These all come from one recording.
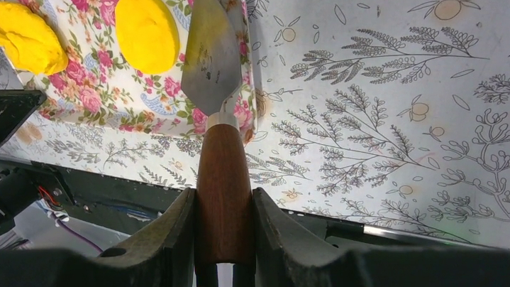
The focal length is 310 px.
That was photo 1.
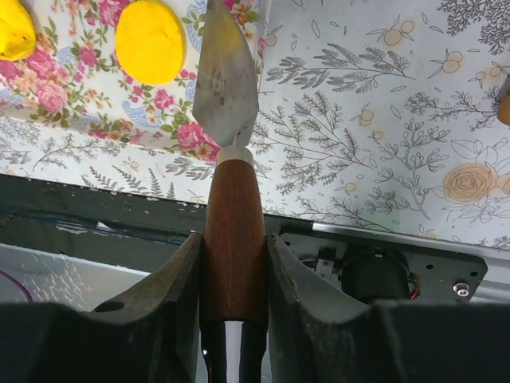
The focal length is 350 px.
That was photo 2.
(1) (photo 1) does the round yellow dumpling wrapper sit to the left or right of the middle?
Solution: left
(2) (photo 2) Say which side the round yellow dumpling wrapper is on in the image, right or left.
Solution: left
